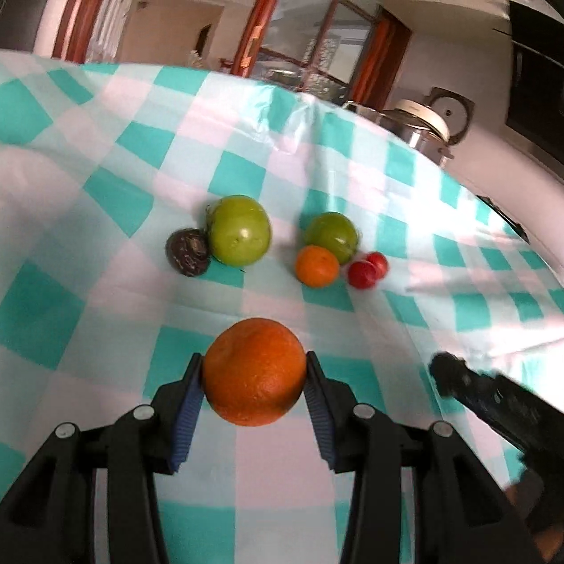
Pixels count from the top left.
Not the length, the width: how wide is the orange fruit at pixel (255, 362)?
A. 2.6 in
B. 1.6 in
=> B
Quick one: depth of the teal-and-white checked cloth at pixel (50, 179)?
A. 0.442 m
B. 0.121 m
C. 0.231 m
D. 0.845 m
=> B
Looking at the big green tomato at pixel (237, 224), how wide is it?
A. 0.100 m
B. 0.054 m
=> B
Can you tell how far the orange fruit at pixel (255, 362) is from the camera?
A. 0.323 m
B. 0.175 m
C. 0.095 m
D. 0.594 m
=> C
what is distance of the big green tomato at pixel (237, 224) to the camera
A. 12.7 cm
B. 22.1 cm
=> B
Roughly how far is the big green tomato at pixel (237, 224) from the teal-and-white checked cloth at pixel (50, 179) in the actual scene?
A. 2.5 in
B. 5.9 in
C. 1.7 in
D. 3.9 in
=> B
